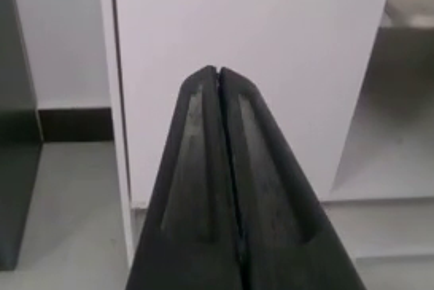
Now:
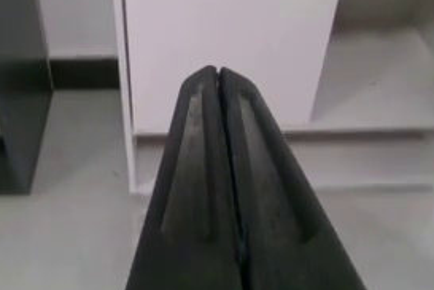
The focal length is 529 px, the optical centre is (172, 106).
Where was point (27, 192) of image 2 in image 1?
[13, 266]
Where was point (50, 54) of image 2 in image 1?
[38, 105]
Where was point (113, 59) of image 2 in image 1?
[107, 108]
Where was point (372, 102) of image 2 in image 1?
[399, 165]
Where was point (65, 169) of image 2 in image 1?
[56, 238]
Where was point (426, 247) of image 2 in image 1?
out of view
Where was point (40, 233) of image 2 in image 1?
out of view
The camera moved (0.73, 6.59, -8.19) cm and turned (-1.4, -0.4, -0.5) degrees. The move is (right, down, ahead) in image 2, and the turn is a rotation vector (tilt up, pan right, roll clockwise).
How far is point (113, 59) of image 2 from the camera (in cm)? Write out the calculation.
Match in image 1: (107, 108)
Lens distortion: small
Without the rotation = (107, 108) rotated by (1.4, 0.4, 0.5) degrees = (111, 95)
Disparity in y = 95 − 59 = 36 px
Pixels from centre = 95 − 106 = -11 px
Depth = (focal length × move down − pixels from centre × move ahead) / disparity = (529 × 6.59 − (-11) × (-8.19)) / 36 = (3486.11 − 90.09) / 36 = 3396.02 / 36 = 94.3 cm
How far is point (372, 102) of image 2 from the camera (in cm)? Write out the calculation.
Match in image 1: (399, 165)
Lens distortion: small
Without the rotation = (399, 165) rotated by (1.4, 0.4, 0.5) degrees = (402, 154)
Disparity in y = 154 − 102 = 52 px
Pixels from centre = 154 − 106 = 48 px
Depth = (focal length × move down − pixels from centre × move ahead) / disparity = (529 × 6.59 − 48 × (-8.19)) / 52 = (3486.11 − (-393.12)) / 52 = 3879.23 / 52 = 74.6 cm
